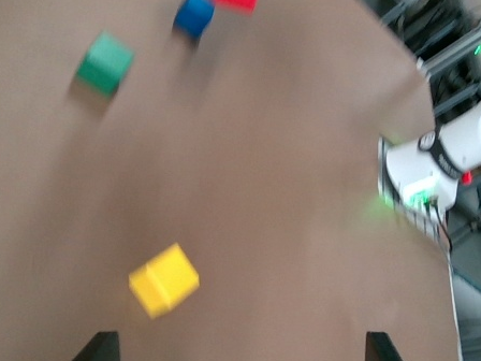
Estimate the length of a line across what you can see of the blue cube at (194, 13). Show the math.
Real span ~ 5.3 cm
Endpoints: (181, 5), (208, 23)
Apparent span = sqrt((208 - 181)**2 + (23 - 5)**2) = 32 px
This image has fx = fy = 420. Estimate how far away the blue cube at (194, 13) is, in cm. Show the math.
Depth = focal length * real span / apparent span = 420 * 5.3 / 32 = 69.6 cm
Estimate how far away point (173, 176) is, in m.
0.60
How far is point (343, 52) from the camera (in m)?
1.19
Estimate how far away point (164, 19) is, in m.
0.74
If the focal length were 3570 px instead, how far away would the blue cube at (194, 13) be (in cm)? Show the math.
Depth = focal length * real span / apparent span = 3570 * 5.3 / 32 = 591.3 cm
